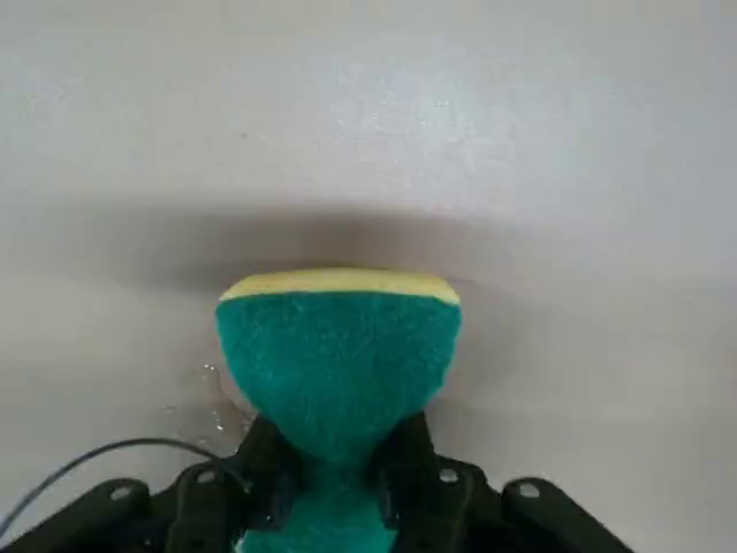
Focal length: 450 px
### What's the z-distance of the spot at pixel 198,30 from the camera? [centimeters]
Around 14.2 centimeters

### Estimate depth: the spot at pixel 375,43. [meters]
Around 0.142 meters

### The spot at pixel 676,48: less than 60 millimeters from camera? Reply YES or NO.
NO

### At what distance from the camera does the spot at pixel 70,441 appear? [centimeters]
Around 17.1 centimeters

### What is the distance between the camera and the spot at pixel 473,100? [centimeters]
Around 14.5 centimeters

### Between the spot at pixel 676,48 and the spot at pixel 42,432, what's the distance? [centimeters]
Around 26.2 centimeters

